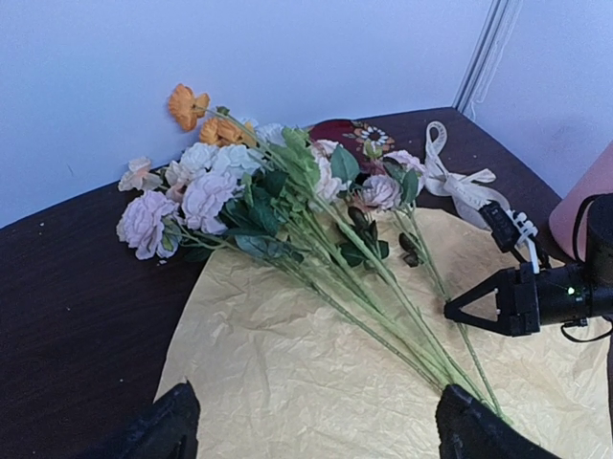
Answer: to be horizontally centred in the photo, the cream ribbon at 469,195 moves left.
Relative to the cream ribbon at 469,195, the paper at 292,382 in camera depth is closer.
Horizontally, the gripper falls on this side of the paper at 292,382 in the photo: right
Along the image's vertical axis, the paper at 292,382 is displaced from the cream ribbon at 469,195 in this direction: down.
